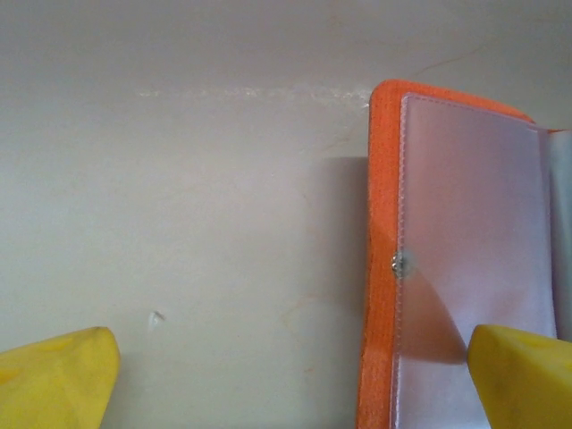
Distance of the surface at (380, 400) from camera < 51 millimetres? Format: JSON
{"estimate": false}
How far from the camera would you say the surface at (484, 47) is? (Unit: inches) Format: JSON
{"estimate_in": 5.2}
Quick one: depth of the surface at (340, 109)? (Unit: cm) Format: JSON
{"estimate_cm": 12.4}
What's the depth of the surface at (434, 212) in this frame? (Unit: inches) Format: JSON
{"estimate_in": 3.9}
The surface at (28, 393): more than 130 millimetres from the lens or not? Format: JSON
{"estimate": false}
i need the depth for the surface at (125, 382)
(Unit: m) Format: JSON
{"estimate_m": 0.105}
